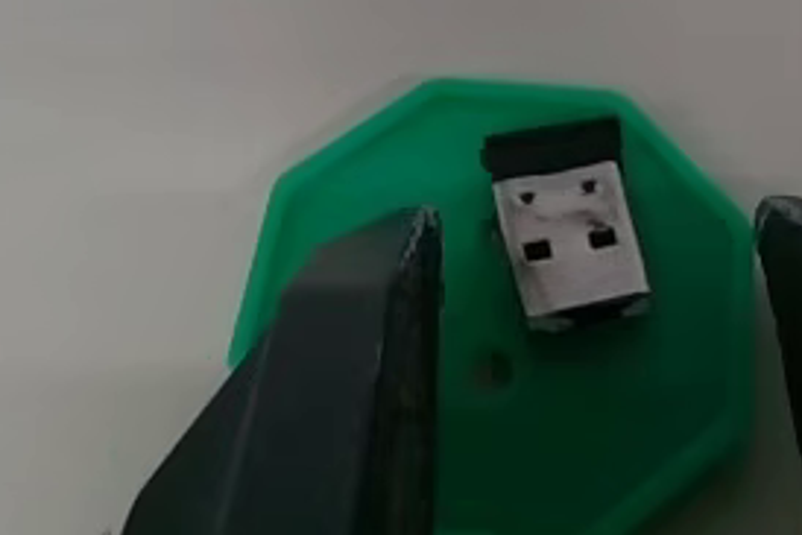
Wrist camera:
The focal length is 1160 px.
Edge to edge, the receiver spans 1.2 cm.
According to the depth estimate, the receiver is 10.5 cm from the camera.
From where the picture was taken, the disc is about 10.6 cm away.
